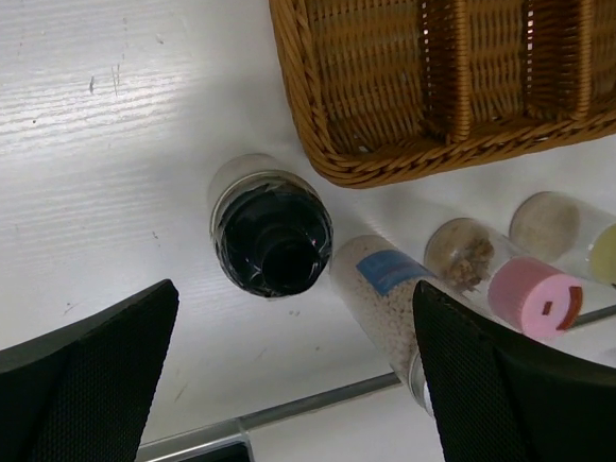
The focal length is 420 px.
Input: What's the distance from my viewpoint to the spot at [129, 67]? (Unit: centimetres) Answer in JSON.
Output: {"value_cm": 25.6}
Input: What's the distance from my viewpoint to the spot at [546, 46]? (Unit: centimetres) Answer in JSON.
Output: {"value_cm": 28.8}
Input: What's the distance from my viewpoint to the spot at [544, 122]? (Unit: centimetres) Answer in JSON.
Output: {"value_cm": 28.3}
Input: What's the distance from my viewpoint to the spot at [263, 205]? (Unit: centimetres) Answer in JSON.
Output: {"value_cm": 18.8}
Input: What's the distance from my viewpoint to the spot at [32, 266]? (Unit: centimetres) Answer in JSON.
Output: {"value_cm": 27.4}
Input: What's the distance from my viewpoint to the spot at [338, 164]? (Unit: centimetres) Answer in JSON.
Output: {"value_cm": 24.1}
